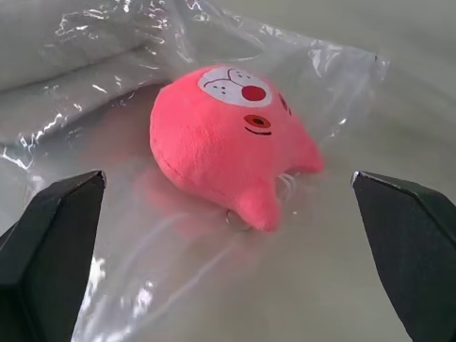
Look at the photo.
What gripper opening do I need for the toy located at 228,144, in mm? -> That'd be about 74 mm.
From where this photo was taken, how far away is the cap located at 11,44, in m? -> It's roughly 0.191 m from the lens.
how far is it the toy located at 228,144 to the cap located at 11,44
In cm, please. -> About 12.5 cm apart.
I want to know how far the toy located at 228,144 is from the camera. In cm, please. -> Close to 16.9 cm.
